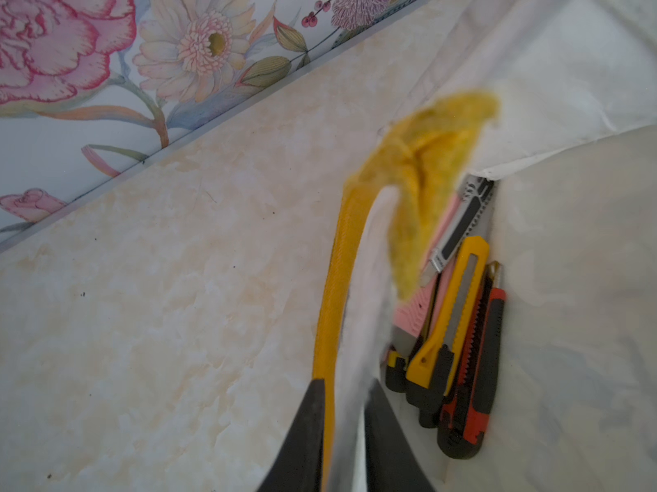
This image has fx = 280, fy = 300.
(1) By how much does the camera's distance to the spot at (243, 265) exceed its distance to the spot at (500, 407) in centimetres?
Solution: 8.2
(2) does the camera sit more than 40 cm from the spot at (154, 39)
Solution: No.
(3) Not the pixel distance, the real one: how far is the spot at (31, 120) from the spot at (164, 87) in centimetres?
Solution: 11.3
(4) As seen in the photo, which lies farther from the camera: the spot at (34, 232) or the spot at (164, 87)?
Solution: spot at (34, 232)
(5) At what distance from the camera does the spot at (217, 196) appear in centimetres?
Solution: 33.2
